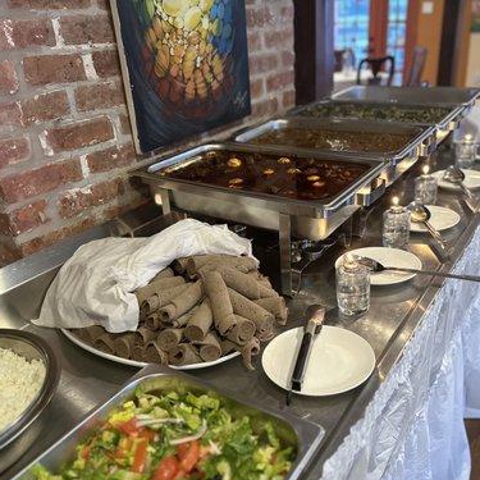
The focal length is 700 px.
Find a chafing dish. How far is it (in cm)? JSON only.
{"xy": [266, 204], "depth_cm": 131.7}
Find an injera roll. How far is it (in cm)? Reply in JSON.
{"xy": [219, 263], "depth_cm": 127.4}
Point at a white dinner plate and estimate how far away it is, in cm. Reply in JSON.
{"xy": [142, 362], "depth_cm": 116.8}
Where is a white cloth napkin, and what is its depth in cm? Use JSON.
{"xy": [124, 273], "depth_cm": 120.3}
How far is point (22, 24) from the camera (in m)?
1.29
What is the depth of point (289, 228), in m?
1.31
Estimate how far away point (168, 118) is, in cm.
166.2
